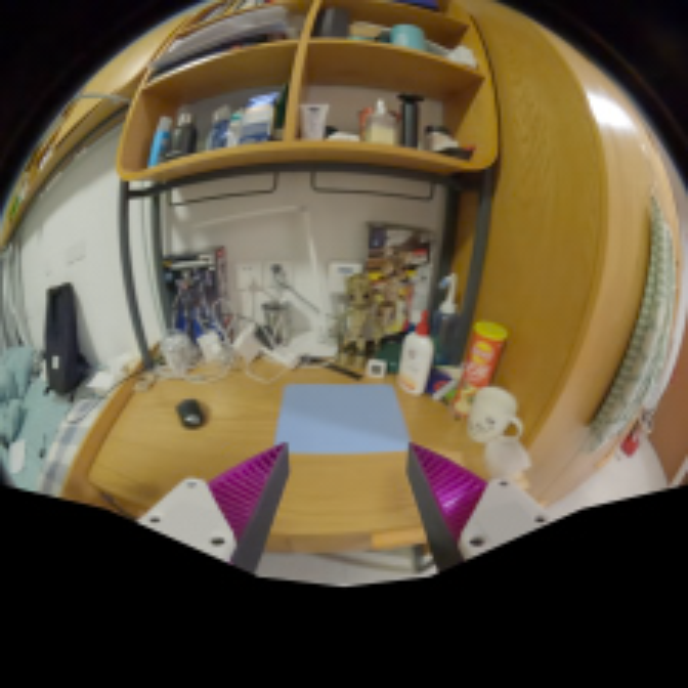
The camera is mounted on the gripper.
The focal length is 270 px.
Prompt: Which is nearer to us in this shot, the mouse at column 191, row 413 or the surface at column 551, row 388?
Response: The surface at column 551, row 388 is nearer the lens.

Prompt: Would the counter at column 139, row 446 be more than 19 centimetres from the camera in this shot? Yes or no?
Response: Yes

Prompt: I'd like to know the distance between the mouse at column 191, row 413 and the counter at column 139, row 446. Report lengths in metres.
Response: ~0.160 metres

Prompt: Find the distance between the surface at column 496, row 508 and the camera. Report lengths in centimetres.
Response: Roughly 7.5 centimetres.

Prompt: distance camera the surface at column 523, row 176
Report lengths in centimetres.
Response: Approximately 35.8 centimetres.

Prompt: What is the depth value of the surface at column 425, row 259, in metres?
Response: It's roughly 0.704 metres from the lens.

